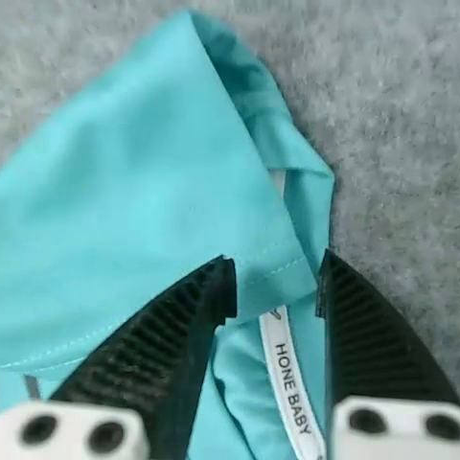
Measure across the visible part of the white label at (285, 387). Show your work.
Actual size ~ 1.0 cm
Edge pixels: (273, 391), (302, 383)
Size in pixels = sqrt((302 - 273)**2 + (391 - 383)**2) = 30 px
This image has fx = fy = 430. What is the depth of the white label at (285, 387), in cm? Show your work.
Distance = focal length * actual size / size in pixels = 430 * 1.0 / 30 = 14.3 cm
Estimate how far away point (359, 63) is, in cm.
14.1
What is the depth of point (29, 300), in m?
0.15
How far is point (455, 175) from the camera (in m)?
0.14
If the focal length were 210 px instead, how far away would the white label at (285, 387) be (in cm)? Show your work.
Distance = focal length * actual size / size in pixels = 210 * 1.0 / 30 = 7.0 cm
